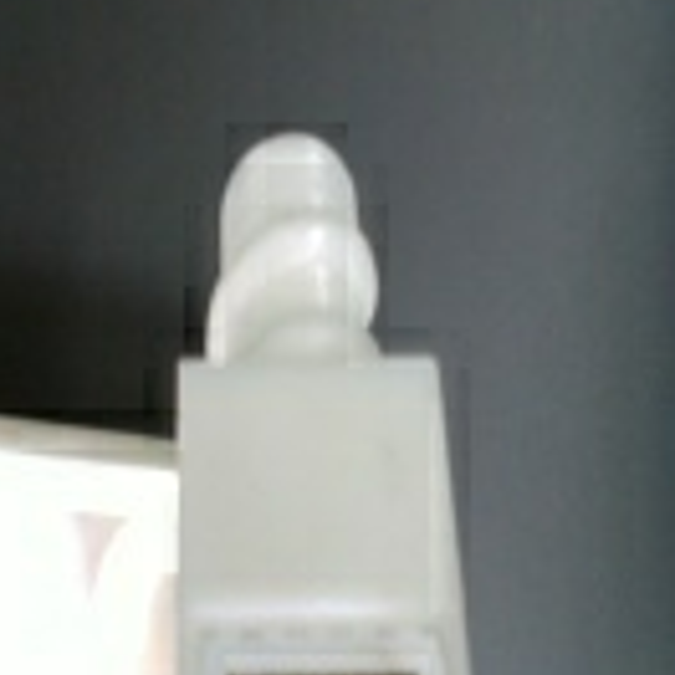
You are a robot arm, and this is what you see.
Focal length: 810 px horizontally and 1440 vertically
Compared to the point at x=53, y=227, how much farther from the lens is the point at x=672, y=600? I need it in centimeters.

~3.4 cm

What's the camera's distance to the point at x=549, y=181? I need it in centimeters.

~22.0 cm

How far off is the point at x=498, y=314 from whoever took this picture? I need it in centimeters.

~21.9 cm

Checking: how far is the point at x=498, y=196 from my camera right now? I need it in centimeters.

~21.8 cm

Find the distance between the point at x=478, y=529 and the camera. I need it in centimeters.

~21.9 cm

dist the point at x=498, y=314 to the point at x=672, y=600? I need it in centimeters.

~6.7 cm

Need depth of the point at x=554, y=319 from the camera. I need it in centimeters.

~22.2 cm

